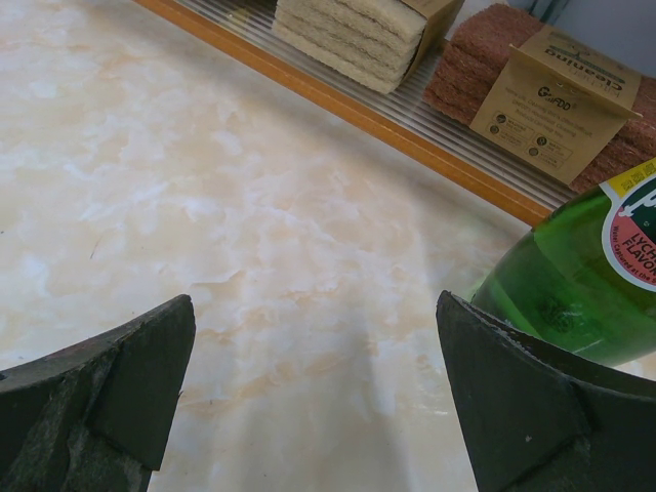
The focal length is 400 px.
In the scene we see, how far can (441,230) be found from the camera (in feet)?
0.860

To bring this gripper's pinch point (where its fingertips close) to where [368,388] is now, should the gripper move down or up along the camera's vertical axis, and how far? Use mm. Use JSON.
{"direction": "down", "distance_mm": 49}

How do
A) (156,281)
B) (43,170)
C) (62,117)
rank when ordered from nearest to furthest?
(156,281), (43,170), (62,117)

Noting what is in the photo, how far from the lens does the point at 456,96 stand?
0.269 m

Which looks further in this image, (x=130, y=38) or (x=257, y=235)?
(x=130, y=38)

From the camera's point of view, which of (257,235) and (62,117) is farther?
(62,117)

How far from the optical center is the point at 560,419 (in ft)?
0.243

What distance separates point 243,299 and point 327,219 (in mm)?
74

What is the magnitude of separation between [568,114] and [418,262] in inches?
4.93

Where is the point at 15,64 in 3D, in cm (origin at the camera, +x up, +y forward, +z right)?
(12.9, 27.6, -21.7)

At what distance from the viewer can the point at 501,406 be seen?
98mm

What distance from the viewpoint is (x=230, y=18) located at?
30.2 centimetres

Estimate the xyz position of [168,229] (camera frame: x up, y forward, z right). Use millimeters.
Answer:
(12, 228, -91)

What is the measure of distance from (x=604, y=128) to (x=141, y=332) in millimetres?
261

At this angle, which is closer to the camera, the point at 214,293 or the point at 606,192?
the point at 606,192

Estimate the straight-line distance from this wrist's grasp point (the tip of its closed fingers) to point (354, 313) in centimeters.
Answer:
7.4

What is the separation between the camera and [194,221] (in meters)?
0.233

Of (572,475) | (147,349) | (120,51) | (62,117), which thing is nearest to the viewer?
(572,475)

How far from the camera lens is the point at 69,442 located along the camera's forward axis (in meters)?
0.073

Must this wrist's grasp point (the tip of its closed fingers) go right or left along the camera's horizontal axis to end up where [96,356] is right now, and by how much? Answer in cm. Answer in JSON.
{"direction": "left", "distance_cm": 4.7}

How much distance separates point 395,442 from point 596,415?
0.139 metres

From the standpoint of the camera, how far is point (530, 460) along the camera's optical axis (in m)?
0.085

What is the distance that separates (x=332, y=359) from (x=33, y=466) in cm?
14.9

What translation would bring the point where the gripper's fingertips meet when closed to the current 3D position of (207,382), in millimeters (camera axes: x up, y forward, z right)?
(-42, 38, -53)

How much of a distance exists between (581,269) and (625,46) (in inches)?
17.48

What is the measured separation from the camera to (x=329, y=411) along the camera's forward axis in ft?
0.623

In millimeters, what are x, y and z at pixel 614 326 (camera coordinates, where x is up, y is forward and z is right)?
(-28, 147, 106)
